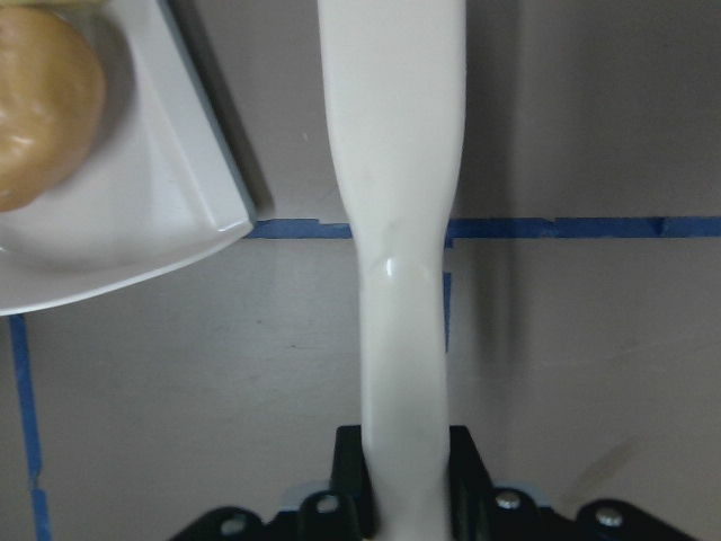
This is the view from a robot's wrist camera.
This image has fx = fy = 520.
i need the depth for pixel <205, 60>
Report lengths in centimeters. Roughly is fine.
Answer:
25 centimeters.
